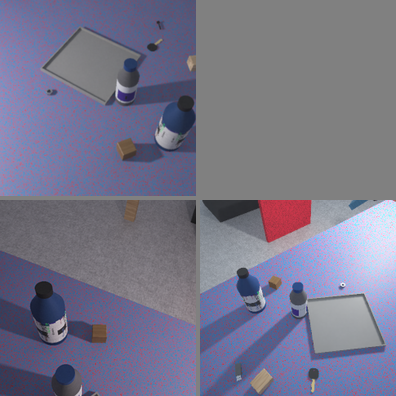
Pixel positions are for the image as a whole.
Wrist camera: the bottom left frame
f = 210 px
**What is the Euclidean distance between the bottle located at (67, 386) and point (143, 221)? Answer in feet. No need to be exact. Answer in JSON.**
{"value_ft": 6}

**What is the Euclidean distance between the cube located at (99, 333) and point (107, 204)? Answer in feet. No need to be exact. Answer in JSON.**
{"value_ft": 6}

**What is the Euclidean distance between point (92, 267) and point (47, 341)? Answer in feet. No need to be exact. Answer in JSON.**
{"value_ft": 4}

